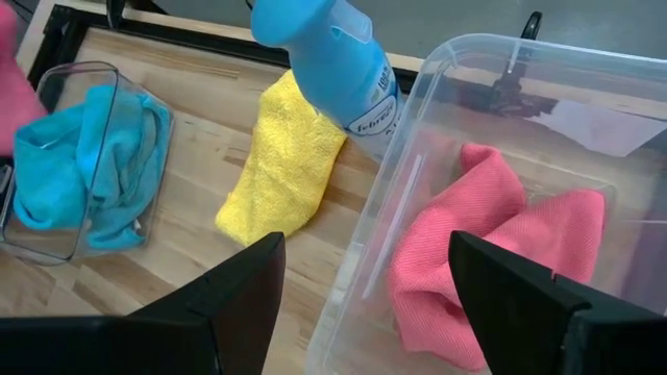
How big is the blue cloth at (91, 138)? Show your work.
Actual span ~ 18.6 cm
Edges: (72, 227), (104, 85)
Span in the image = sqrt((104 - 72)**2 + (227 - 85)**2) = 146 px
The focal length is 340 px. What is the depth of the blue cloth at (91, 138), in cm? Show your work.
Depth = focal length * actual span / span in the image = 340 * 18.6 / 146 = 43.3 cm
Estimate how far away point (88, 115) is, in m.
0.408
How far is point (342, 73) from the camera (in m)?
0.200
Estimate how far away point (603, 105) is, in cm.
20.5
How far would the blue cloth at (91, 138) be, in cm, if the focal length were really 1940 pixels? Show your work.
Depth = focal length * actual span / span in the image = 1940 * 18.6 / 146 = 247.2 cm
